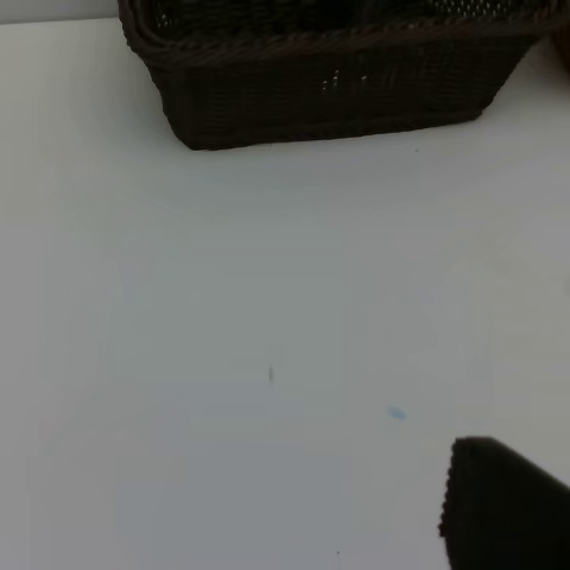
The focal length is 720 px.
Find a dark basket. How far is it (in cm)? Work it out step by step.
Pixel: (249, 71)
Opposite edges: (151, 74), (510, 74)
Size in pixels = 510 − 151 = 359 px
Real size ≈ 25.2 cm
Distance = focal length × real size / size in pixels = 720 × 25.2 / 359 = 50.5 cm
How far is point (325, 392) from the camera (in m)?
0.42
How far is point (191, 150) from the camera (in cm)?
53.9
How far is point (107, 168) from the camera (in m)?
0.53
